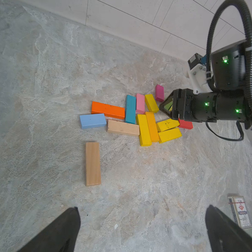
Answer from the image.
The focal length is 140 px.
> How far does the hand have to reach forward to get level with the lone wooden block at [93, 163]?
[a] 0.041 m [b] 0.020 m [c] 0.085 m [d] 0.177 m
d
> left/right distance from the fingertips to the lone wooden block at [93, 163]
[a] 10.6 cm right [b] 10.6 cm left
b
